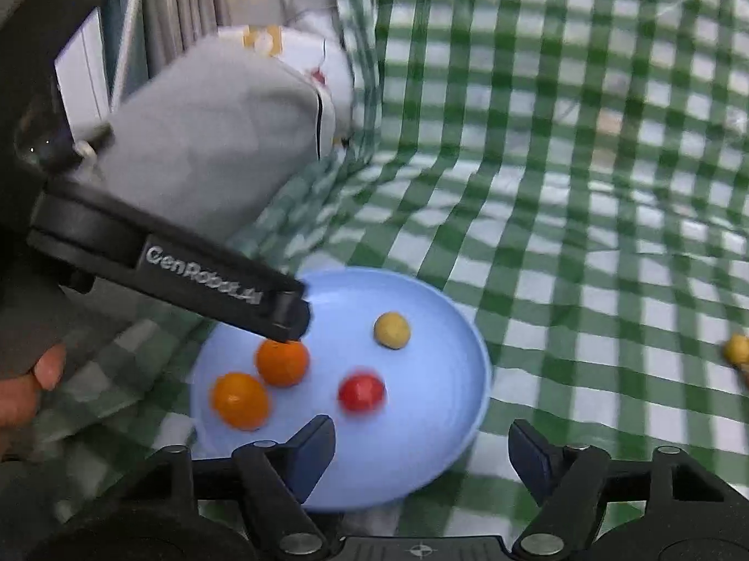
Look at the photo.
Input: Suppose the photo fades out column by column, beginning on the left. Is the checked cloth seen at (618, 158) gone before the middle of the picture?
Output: no
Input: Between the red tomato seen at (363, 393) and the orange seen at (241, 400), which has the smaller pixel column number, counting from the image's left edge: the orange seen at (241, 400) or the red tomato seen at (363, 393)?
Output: the orange
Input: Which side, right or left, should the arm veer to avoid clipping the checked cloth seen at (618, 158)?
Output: left
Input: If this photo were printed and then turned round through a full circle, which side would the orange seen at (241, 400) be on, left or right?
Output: left
